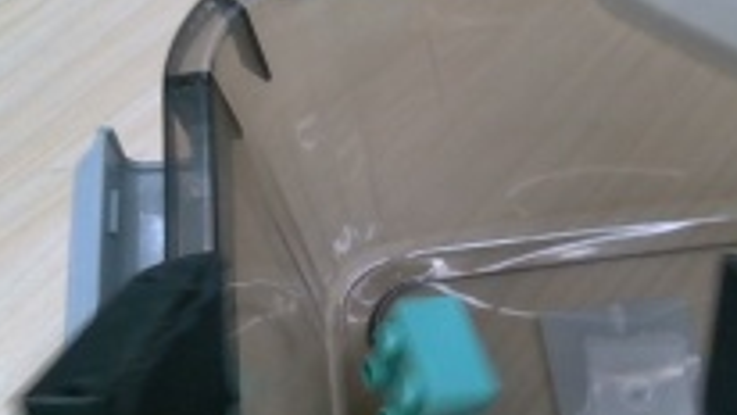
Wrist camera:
How far does the teal brick at 431,373 lie from the point of view of this shot?
(A) 6.6 cm
(B) 21.7 cm
(C) 9.8 cm
(D) 14.6 cm
=> (B)
Please give distance of the spot at pixel 330,284 from the spot at pixel 309,123.
(A) 3.7 cm
(B) 7.8 cm
=> (B)
Range to the spot at pixel 584,41?
(A) 118.5 cm
(B) 20.4 cm
(C) 36.7 cm
(D) 65.9 cm
=> (B)
Estimate the distance between the camera and the spot at pixel 391,23.
(A) 19.2 cm
(B) 13.2 cm
=> (A)
please estimate depth for the spot at pixel 309,123
(A) 21.0 cm
(B) 33.0 cm
(C) 51.9 cm
=> (A)
Please give distance of the spot at pixel 584,41 from the teal brick at 431,373.
(A) 6.3 cm
(B) 9.9 cm
(C) 24.6 cm
(D) 15.6 cm
=> (B)
Along the viewing direction, how far away is the spot at pixel 441,395?
(A) 9.8 cm
(B) 21.4 cm
=> (B)
